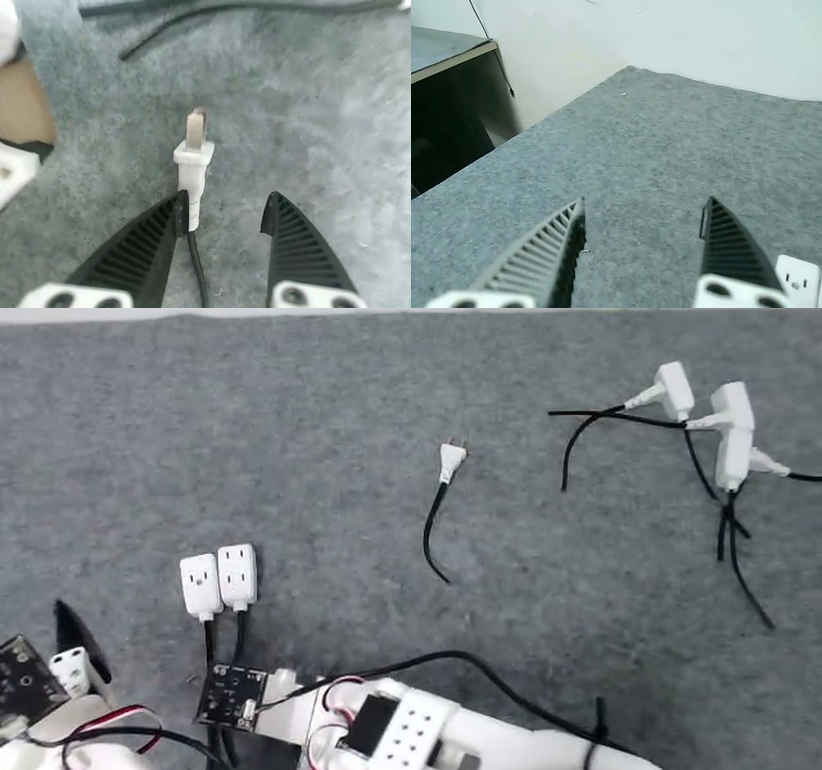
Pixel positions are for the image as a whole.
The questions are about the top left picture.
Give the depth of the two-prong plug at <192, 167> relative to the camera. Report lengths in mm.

123

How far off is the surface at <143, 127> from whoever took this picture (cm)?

13.1

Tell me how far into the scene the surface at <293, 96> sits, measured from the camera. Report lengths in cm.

13.7

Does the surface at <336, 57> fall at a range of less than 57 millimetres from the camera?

no

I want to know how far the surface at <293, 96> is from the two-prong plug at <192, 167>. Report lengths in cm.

5.9

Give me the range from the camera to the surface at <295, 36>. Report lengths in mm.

135

